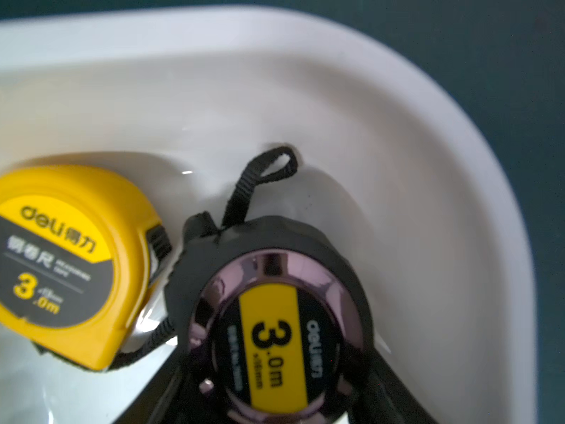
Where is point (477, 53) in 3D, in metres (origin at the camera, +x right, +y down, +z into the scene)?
(0.086, -0.066, 0.110)

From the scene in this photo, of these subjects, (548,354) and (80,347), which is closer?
(80,347)

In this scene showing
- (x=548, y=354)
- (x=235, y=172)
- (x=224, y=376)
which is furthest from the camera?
(x=548, y=354)

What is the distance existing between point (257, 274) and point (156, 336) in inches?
2.23

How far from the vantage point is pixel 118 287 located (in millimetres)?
70

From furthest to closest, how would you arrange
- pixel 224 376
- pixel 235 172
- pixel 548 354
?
pixel 548 354 > pixel 235 172 > pixel 224 376

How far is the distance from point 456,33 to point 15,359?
0.763 feet

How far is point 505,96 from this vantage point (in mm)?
114

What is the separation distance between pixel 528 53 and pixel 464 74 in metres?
0.03

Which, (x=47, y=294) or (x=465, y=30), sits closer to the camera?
(x=47, y=294)

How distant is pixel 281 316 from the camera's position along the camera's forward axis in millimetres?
65

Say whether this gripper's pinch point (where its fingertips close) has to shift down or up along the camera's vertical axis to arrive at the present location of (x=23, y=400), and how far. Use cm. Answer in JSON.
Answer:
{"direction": "down", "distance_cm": 2.8}

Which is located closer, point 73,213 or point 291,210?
point 73,213

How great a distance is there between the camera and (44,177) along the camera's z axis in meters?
0.06

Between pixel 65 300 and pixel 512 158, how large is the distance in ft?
0.61

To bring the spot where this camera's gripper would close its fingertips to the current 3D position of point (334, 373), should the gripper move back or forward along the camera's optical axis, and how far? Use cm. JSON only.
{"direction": "back", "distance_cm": 2.9}

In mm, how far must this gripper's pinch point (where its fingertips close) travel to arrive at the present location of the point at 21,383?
109

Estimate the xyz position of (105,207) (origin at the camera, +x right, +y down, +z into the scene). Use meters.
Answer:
(-0.054, -0.001, 0.068)

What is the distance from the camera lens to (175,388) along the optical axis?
0.215ft

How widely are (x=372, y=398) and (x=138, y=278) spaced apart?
75 mm

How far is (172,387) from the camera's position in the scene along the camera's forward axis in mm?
65

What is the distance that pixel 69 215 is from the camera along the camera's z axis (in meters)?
0.07

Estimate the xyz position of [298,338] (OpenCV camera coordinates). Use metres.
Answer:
(0.004, 0.032, 0.065)

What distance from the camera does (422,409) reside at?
0.187 ft

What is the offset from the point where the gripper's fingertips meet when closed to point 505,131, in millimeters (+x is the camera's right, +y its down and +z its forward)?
(108, -83, 20)

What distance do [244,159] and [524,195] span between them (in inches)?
5.21

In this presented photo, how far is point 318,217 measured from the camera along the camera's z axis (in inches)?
4.00
